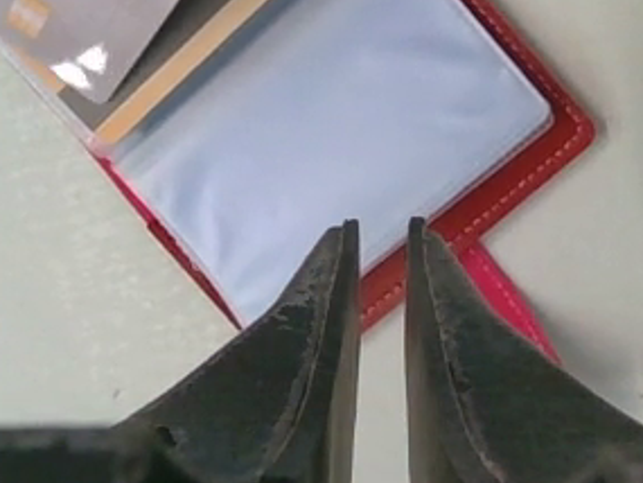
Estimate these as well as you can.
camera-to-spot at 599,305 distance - 246 mm
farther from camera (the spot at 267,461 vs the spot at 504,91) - The spot at 504,91
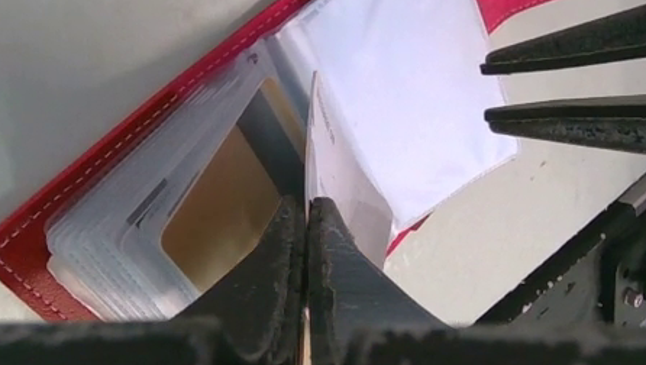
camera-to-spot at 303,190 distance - 166 mm
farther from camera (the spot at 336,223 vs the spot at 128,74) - The spot at 128,74
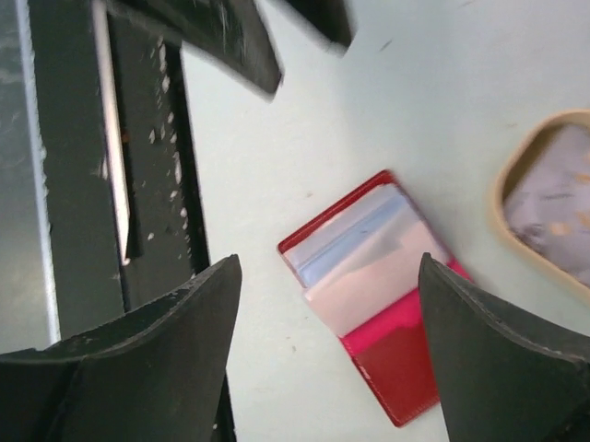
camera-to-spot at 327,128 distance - 314 mm
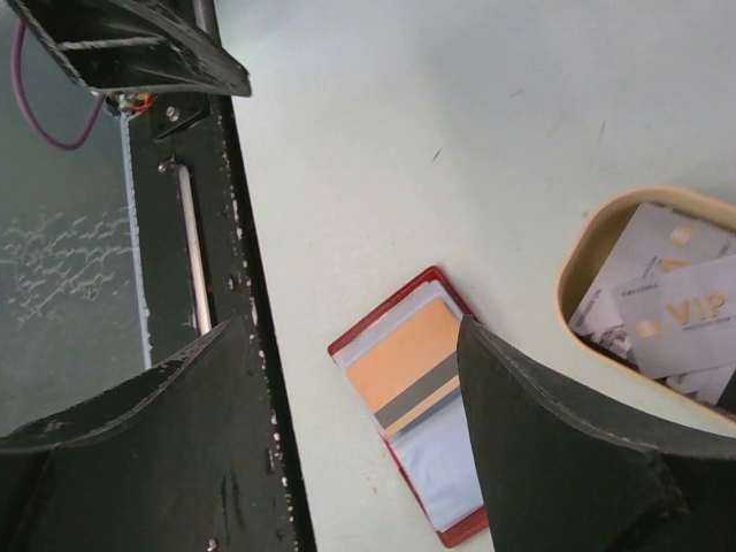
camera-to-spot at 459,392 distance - 323 mm
